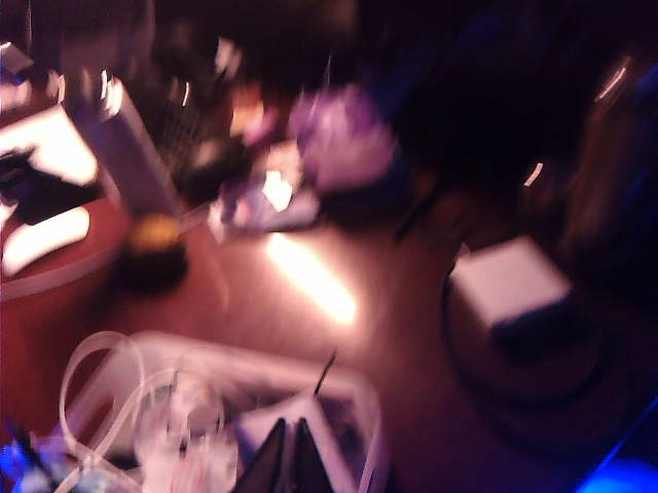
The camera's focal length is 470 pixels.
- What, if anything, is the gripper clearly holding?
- The gripper doesn't appear to be holding anything, though the photo is too blurry to tell whether it's touching something in the bin.
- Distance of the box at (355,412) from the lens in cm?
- About 33.2 centimetres from the camera.
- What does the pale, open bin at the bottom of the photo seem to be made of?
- It seems to be made of plastic.
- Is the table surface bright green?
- No, the table surface is a dark reddish brown.
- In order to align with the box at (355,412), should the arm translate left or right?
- From what I can see, right.
